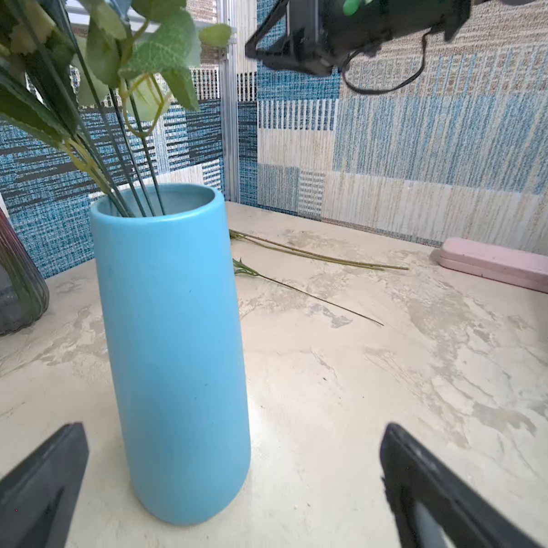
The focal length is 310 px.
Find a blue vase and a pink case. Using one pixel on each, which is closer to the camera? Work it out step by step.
Blue vase: at (163, 259), depth ≈ 14.5 cm
Pink case: at (541, 272), depth ≈ 45.0 cm
Comparison: 14.5 < 45.0
Answer: blue vase
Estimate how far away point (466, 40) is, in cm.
50.5
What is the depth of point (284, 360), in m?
0.36
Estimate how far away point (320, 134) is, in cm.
71.7
